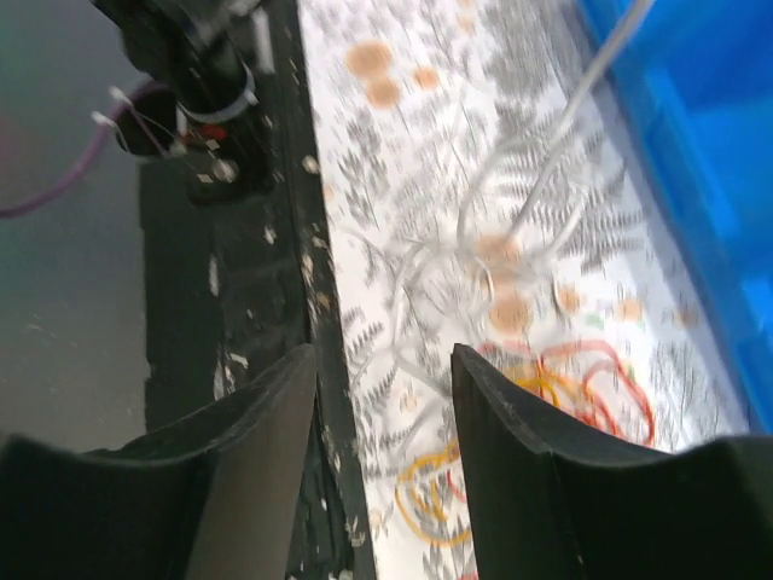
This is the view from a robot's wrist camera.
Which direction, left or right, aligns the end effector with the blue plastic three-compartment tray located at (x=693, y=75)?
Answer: Right.
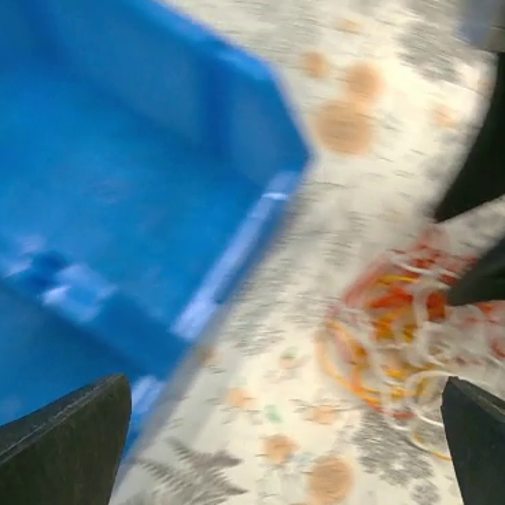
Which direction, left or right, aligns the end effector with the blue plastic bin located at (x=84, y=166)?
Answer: Left.
